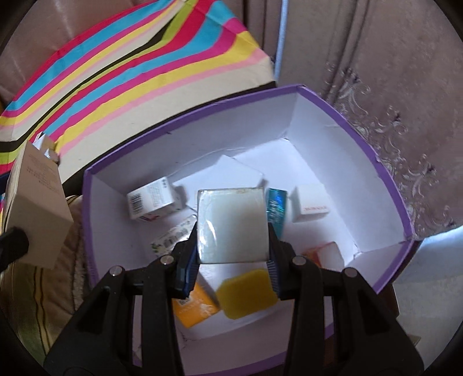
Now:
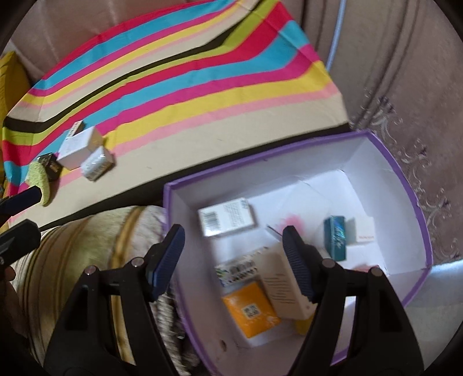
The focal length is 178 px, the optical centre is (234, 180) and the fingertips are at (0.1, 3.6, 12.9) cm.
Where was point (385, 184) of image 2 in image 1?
[333, 143]
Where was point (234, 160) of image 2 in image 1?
[136, 137]
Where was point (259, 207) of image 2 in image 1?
[188, 187]
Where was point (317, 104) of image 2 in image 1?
[239, 71]
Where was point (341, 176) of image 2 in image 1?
[285, 145]
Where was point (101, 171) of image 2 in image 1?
[47, 170]
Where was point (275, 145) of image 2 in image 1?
[179, 115]
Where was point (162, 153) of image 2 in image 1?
[90, 145]
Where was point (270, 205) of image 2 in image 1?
[200, 184]
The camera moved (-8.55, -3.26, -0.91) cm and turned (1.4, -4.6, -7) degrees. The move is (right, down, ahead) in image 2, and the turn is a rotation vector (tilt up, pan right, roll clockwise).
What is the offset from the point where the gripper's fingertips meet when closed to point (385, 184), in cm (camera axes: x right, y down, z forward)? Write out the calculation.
Same point in image 1: (333, 143)
Lens distortion: too large to triangulate
Depth by eye ≈ 20.3 cm
Right of the camera ≈ 23.7 cm
Down from the camera ≈ 0.6 cm
Offset = (right, down, depth) - fingertips = (23.7, 0.6, 20.3) - (0.1, 3.6, 12.9) = (23.6, -3.0, 7.4) cm
Between the fingers? no
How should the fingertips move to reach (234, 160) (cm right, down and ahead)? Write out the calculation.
Same point in image 1: (136, 137)
Lens distortion: too large to triangulate
Depth by eye ≈ 18.5 cm
Right of the camera = (x - centre x) × depth / focal length = (234 - 234) × 18.5 / 178 = 0.0 cm
Down from the camera = (y - centre y) × depth / focal length = (160 - 180) × 18.5 / 178 = -2.1 cm
Offset = (right, down, depth) - fingertips = (0.0, -2.1, 18.5) - (0.1, 3.6, 12.9) = (-0.1, -5.7, 5.6) cm
Between the fingers? no
